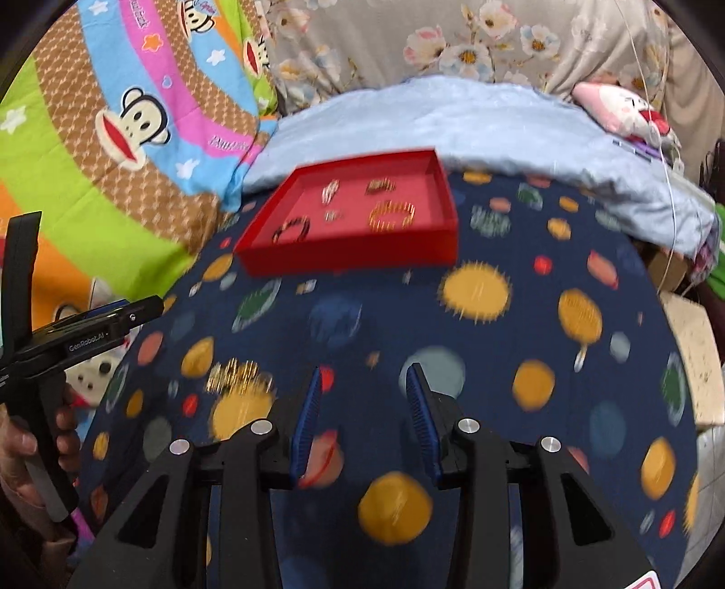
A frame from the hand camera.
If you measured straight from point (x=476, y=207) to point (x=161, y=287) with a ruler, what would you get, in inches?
Straight line: 19.0 in.
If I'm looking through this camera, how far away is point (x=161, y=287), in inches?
About 14.2 in from the camera.
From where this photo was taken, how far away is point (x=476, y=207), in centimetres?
It's roughly 33.9 cm from the lens.
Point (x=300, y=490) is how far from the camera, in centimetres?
It's about 16.2 cm away.
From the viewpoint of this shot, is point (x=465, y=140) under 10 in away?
no
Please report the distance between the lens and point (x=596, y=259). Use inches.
Roughly 9.5 in.
